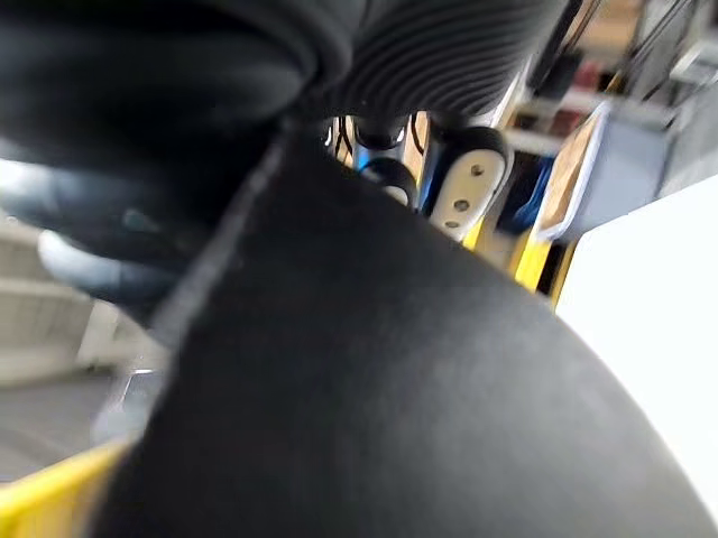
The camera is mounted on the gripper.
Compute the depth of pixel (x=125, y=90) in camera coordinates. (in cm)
4

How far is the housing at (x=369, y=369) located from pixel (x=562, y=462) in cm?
3

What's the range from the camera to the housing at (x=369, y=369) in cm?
5

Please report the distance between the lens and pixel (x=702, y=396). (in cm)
15

